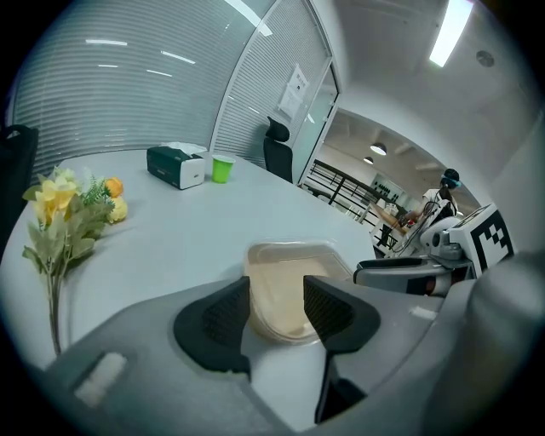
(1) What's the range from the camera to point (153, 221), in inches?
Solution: 6.7 inches
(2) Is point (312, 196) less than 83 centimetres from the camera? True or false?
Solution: true
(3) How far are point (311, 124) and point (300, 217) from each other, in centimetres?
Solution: 187.4 centimetres
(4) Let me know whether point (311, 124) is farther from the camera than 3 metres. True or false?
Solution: false
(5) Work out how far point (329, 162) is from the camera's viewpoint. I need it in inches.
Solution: 150.0 inches
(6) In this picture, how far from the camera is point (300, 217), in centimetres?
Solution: 38.0 centimetres
